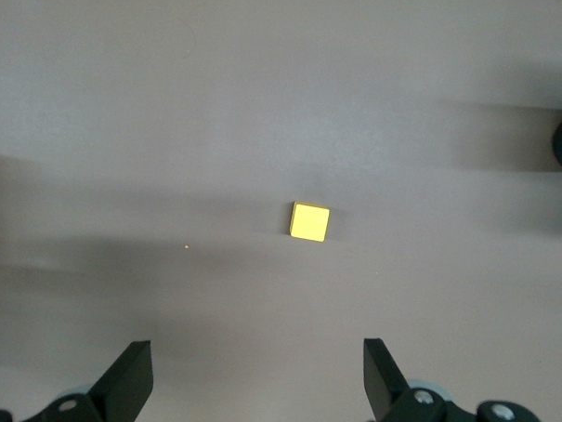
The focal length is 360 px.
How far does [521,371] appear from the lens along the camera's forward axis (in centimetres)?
61.2

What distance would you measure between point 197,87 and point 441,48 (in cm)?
37.4

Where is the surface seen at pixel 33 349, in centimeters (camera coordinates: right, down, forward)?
(-41.4, 23.3, 59.5)

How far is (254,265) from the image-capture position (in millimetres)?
581

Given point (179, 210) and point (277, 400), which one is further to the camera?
point (277, 400)

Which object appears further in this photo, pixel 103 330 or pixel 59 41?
pixel 103 330

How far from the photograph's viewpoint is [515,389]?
0.616m

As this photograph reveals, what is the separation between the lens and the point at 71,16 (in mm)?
528

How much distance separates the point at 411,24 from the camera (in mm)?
536

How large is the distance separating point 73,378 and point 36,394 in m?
0.071

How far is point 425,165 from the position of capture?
564 mm

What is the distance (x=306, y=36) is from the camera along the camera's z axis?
53.6cm

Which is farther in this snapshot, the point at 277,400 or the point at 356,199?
the point at 277,400

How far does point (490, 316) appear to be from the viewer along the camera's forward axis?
59.8 cm

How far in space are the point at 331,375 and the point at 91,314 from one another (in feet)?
1.359

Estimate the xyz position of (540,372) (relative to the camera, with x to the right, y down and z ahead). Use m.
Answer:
(0.449, 0.279, 0.612)

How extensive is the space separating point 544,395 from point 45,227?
2.918ft

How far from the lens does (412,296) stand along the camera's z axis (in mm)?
591

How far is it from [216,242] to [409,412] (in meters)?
0.497

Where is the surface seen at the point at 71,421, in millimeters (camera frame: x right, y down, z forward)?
(-57, 57, 96)

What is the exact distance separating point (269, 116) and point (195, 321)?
35.2 cm
